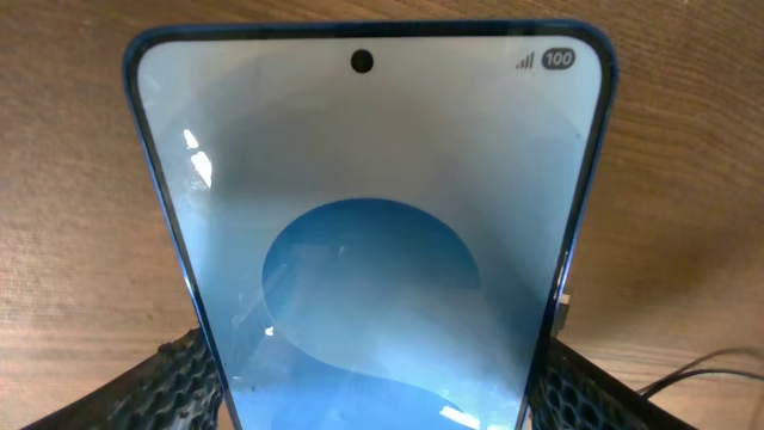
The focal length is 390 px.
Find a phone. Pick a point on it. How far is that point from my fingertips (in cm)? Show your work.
Where the fingertips would meet: at (378, 353), depth ≈ 9.5 cm
Phone: at (373, 149), depth ≈ 6.2 cm
Ahead = object depth − fingertip depth = 6.2 − 9.5 = -3.3 cm
Right of the fingertips ≈ -0.1 cm
Down from the fingertips ≈ -4.4 cm
Total distance = √(ahead² + right² + down²) = √((-3.3)² + (-0.1)² + (-4.4)²) = 5.5 cm
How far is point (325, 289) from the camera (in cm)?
7.6
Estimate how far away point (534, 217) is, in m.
0.066
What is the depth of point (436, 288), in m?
0.075
